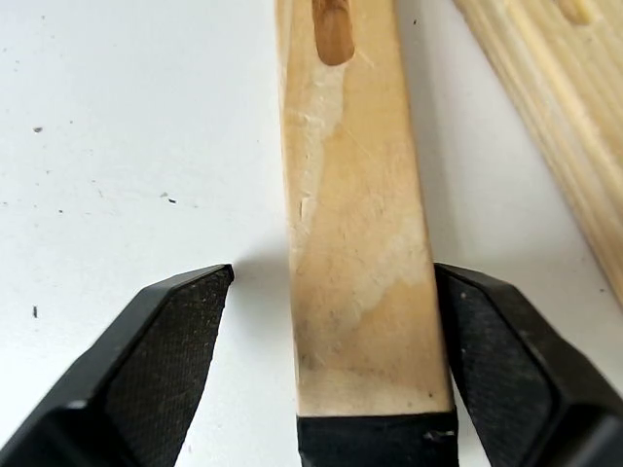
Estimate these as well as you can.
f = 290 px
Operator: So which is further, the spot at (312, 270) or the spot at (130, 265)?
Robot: The spot at (130, 265)
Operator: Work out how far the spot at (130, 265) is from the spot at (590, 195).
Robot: Around 159 millimeters
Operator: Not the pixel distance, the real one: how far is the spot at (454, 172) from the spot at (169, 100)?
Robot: Around 113 millimeters
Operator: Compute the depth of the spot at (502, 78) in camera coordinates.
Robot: Around 114 millimeters
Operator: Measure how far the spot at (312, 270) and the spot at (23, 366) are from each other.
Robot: Around 107 millimeters
